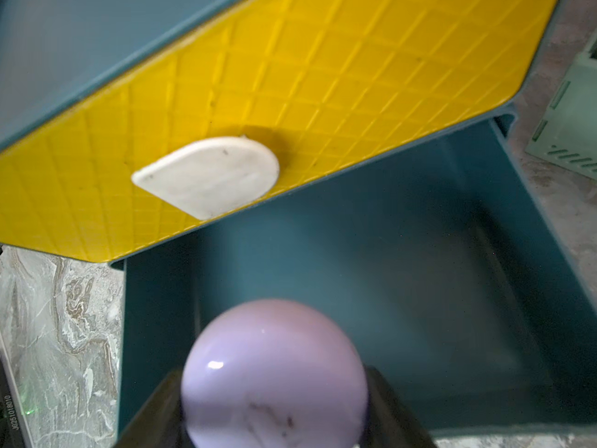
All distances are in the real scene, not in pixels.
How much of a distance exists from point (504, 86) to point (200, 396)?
0.116 m

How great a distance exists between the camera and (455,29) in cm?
7.3

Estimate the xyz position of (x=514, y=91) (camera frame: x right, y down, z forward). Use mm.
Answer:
(66, -38, 98)

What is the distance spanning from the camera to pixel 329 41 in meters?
0.069

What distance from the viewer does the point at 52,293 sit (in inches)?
14.80

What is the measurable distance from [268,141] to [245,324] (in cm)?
5.0

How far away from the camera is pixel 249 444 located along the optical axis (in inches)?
2.98

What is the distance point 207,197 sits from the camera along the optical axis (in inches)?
3.82

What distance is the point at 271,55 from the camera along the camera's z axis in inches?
2.69

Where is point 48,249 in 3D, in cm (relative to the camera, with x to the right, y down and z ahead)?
(-10.4, 1.0, 12.1)

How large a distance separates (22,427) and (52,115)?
0.429m

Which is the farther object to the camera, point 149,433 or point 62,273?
point 62,273

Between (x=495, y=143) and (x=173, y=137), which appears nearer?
(x=173, y=137)

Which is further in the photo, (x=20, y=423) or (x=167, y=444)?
(x=20, y=423)

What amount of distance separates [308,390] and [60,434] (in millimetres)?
381

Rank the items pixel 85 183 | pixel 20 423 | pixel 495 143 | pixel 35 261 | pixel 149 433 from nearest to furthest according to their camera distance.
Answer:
pixel 149 433 → pixel 85 183 → pixel 495 143 → pixel 20 423 → pixel 35 261

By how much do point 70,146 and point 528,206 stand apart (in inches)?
5.70

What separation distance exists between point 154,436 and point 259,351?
2.8 centimetres

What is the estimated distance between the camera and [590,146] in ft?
0.653

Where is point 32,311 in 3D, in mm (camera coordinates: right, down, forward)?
(-344, 105, 380)

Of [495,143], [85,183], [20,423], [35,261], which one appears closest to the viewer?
[85,183]

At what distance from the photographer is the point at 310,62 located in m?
0.072

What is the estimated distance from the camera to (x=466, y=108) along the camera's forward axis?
0.330 feet
